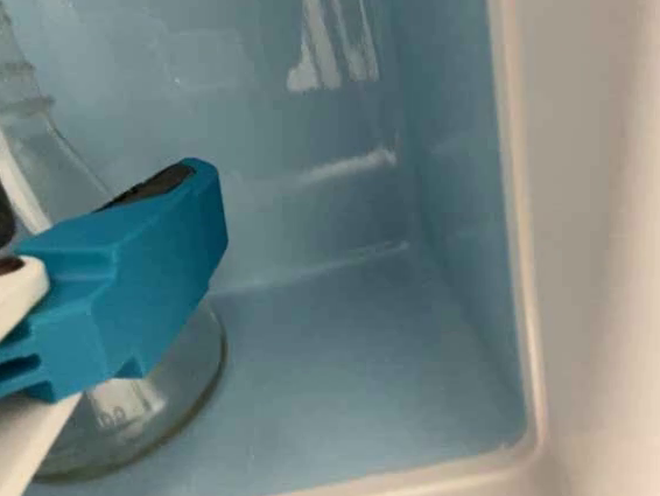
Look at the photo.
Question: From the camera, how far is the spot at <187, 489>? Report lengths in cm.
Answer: 14.4

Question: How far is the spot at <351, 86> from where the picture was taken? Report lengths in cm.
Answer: 21.7

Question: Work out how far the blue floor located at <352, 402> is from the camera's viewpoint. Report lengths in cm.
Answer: 16.1

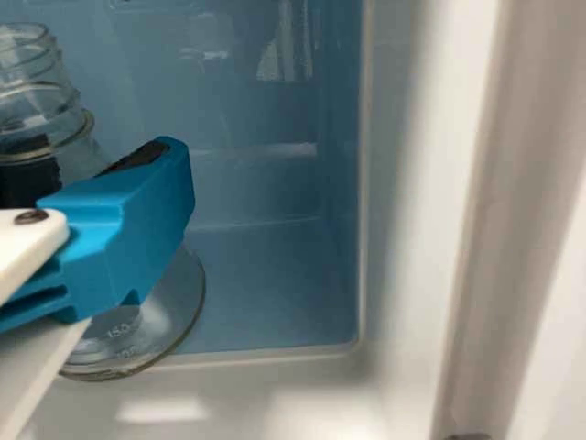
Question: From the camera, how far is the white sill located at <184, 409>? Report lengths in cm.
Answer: 17.2

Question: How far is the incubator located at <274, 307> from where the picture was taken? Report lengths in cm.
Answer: 22.1

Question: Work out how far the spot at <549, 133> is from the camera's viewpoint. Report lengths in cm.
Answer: 6.7

